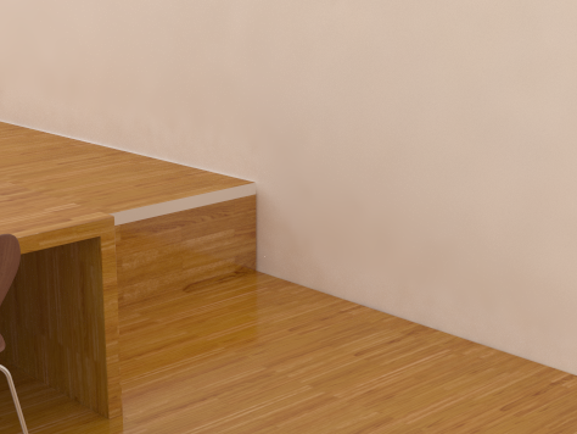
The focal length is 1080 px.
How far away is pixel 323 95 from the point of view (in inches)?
160

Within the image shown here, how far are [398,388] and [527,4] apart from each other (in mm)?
1228

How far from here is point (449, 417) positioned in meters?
3.15

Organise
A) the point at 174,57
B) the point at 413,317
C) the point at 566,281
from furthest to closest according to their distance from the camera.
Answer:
the point at 174,57 → the point at 413,317 → the point at 566,281

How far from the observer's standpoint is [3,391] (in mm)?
3264

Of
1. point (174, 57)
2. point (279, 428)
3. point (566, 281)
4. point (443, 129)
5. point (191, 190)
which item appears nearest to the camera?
point (279, 428)

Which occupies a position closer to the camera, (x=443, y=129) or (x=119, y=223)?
(x=443, y=129)

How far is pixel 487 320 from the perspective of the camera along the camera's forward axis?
12.1 ft

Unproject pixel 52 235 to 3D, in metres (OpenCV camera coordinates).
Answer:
(-0.63, 0.05, 2.83)

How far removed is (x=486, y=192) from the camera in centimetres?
360

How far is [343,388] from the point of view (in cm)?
334

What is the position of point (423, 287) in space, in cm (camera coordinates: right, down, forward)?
(47, 25, 386)

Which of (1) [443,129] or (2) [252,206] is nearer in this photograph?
(1) [443,129]

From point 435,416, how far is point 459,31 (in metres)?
1.25

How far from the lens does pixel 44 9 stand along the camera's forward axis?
209 inches

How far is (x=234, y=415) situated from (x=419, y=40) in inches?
55.9

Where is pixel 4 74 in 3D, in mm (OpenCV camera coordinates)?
(-1517, -758, 5702)

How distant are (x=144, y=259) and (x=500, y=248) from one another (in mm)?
1317

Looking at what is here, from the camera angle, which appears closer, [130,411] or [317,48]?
[130,411]

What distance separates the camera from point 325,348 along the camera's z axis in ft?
12.0

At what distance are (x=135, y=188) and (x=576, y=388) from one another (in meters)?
1.86

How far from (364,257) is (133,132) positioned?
4.76 ft

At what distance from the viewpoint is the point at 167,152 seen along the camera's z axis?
4.79 m
